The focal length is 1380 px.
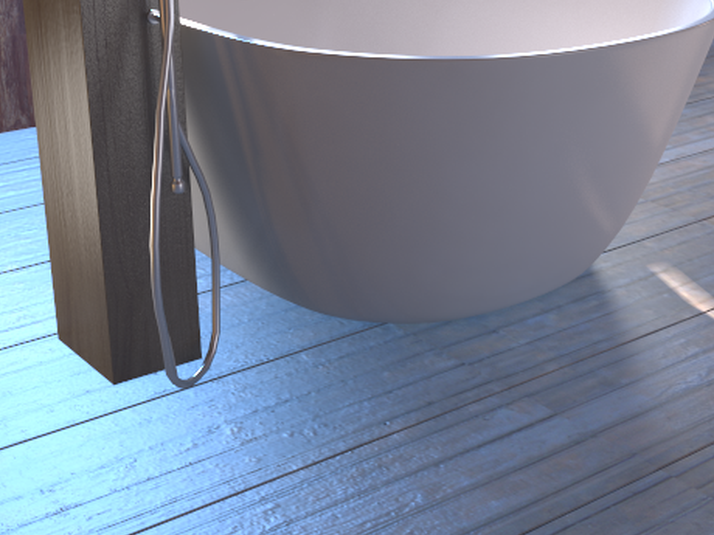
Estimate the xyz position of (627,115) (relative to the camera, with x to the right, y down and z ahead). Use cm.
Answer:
(53, -30, 264)

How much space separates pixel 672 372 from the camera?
269cm

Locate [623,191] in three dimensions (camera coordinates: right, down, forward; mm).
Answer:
(554, -158, 2831)

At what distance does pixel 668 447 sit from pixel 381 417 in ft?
1.73

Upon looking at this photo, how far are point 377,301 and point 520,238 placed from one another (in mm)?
324

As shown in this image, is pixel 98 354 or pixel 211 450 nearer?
pixel 211 450

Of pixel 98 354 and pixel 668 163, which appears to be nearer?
pixel 98 354

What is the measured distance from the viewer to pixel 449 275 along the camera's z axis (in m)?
2.75

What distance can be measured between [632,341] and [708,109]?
1839 mm

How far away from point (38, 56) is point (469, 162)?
84 cm

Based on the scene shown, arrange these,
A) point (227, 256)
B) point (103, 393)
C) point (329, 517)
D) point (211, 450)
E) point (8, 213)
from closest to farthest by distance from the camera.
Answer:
point (329, 517)
point (211, 450)
point (103, 393)
point (227, 256)
point (8, 213)

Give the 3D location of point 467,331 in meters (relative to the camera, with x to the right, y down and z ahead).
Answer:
(0.23, 0.13, 2.90)

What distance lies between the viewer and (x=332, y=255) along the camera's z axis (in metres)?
2.75

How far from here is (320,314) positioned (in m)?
3.00

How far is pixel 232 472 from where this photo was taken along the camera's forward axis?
7.87 ft

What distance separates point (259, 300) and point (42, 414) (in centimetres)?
62

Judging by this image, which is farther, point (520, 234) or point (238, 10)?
point (238, 10)

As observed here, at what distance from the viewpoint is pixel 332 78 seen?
247 centimetres

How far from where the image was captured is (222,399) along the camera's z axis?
2647 millimetres

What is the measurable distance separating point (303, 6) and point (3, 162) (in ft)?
3.18

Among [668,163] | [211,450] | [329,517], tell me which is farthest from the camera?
[668,163]

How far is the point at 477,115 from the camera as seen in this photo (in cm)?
247

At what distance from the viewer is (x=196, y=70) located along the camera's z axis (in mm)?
2726
